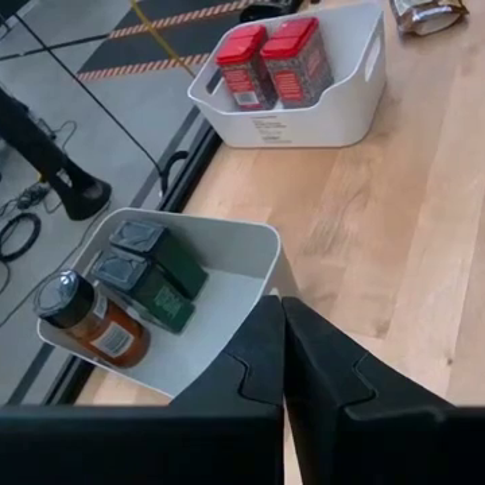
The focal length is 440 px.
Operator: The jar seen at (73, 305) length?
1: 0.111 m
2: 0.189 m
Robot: 1
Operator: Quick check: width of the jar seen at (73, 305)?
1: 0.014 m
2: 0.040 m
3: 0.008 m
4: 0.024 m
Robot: 2
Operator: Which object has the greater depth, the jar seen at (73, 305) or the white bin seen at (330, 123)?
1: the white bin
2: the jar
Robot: 1
